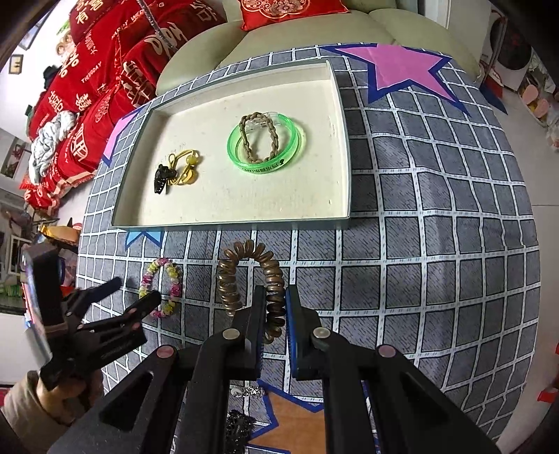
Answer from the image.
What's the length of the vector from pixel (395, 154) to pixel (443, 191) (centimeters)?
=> 6.0 cm
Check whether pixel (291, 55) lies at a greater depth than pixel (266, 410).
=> yes
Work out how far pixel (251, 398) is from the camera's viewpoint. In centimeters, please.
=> 16.9 cm
